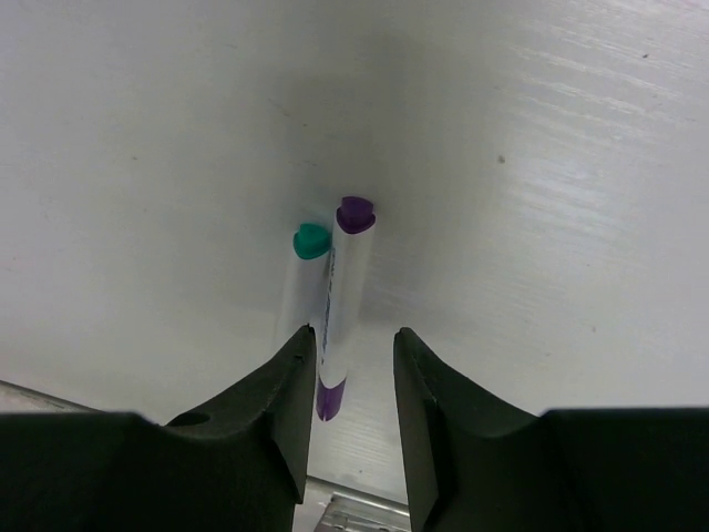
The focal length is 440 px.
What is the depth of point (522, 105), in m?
0.11
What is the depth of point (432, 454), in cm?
7.6
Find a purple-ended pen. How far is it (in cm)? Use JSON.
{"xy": [352, 232], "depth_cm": 13.9}
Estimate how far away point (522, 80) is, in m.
0.11
